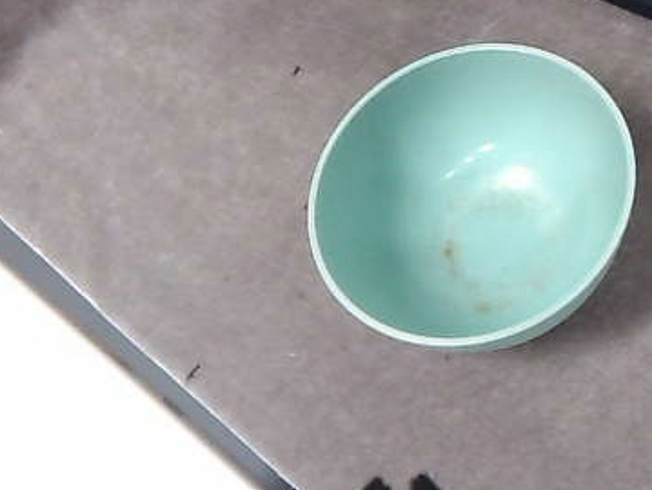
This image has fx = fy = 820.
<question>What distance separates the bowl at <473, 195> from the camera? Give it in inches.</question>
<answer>approximately 13.6 inches</answer>
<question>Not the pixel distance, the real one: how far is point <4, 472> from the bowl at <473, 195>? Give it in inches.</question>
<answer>approximately 9.9 inches</answer>
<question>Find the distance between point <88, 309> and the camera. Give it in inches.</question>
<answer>approximately 16.4 inches</answer>
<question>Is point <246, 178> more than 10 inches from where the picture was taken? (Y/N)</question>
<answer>Y</answer>
